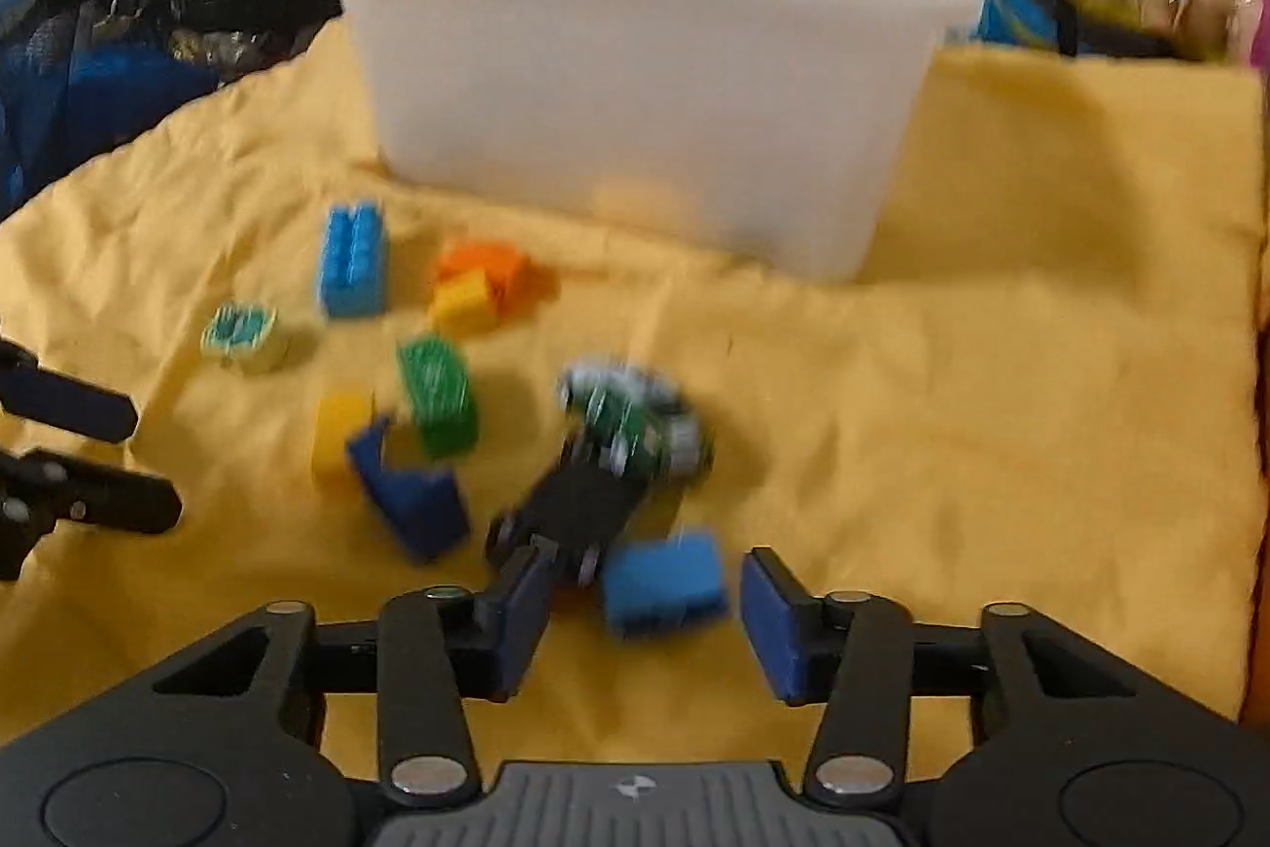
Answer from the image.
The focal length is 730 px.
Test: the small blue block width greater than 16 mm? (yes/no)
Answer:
Yes.
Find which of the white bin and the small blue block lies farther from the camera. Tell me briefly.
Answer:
The white bin is more distant.
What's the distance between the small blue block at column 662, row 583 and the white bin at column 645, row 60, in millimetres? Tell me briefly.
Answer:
About 175 mm apart.
